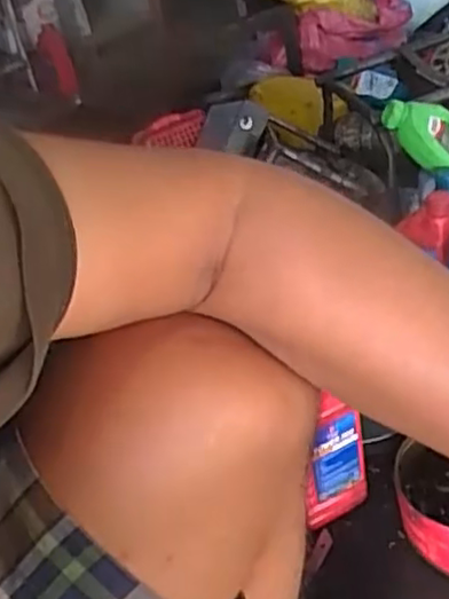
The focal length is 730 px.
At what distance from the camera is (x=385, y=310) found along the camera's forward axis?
0.308 metres

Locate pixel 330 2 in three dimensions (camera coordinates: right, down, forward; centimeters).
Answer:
(26.4, -73.3, 178.7)

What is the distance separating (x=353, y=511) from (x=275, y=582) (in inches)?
21.90

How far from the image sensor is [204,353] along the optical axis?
32.7 centimetres

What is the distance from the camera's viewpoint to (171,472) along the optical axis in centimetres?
31.6

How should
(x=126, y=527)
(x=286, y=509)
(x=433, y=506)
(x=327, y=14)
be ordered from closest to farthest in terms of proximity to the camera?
(x=126, y=527) < (x=286, y=509) < (x=433, y=506) < (x=327, y=14)

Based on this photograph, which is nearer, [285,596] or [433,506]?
[285,596]

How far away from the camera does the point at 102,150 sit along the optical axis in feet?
1.049

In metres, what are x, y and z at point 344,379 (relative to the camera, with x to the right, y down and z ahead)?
(0.055, 0.037, 0.329)

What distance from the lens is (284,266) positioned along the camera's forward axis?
0.319 meters

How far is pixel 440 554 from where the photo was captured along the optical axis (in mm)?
803

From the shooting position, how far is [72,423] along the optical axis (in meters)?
0.318

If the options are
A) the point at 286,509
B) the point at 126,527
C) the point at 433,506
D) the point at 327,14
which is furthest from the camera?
the point at 327,14

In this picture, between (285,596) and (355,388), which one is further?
(285,596)

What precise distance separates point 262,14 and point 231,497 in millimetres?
1751

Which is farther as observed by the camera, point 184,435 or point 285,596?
point 285,596

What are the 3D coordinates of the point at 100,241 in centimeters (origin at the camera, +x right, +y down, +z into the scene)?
(-4.8, -2.3, 29.0)

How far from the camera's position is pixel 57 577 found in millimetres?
314

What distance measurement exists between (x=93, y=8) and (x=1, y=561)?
2271 mm

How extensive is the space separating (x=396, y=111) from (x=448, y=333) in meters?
0.917

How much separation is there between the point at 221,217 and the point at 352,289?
0.065 m

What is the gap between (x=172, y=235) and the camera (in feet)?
1.012

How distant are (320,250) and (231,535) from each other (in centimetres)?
13.6
